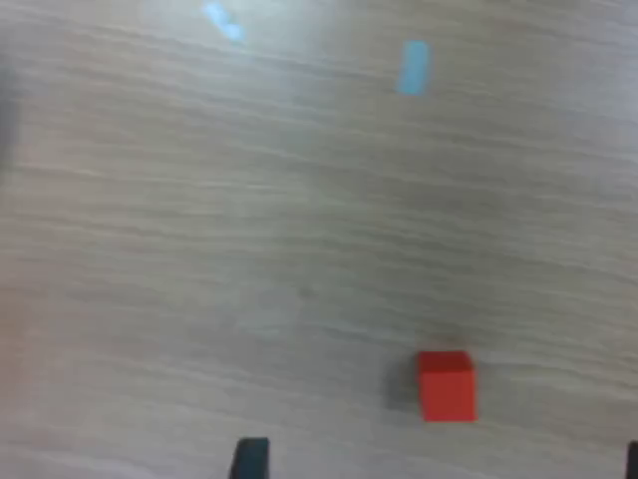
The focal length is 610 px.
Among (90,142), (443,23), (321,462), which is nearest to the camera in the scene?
(443,23)

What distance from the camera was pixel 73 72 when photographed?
300mm

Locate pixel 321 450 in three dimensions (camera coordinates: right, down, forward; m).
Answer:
(0.002, 0.111, 0.325)

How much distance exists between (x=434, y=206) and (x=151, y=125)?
0.145m

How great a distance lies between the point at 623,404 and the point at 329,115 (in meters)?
0.205

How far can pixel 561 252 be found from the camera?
29.6cm

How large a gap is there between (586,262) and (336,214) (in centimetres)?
12.3

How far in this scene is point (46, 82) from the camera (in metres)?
0.302

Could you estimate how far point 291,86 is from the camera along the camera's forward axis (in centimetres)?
29.3

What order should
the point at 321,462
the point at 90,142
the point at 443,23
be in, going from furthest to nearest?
the point at 321,462, the point at 90,142, the point at 443,23

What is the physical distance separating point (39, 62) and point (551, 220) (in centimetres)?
26.0

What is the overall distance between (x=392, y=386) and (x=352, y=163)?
0.383 feet

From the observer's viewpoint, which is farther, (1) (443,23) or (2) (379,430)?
(2) (379,430)

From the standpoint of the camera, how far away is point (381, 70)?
0.288 metres

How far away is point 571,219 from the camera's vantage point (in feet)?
0.962

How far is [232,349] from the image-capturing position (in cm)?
31.9

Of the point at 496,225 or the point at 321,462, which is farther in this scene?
the point at 321,462

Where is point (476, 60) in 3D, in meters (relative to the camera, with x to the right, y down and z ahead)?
(0.073, -0.084, 0.284)

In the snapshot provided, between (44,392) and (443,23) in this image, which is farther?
(44,392)

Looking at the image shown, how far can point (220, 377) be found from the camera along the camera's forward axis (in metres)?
0.322

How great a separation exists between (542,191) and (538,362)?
8.6cm

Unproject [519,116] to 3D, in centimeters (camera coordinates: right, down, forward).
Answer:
(9.4, -5.8, 28.7)

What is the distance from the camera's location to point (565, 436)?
1.029ft
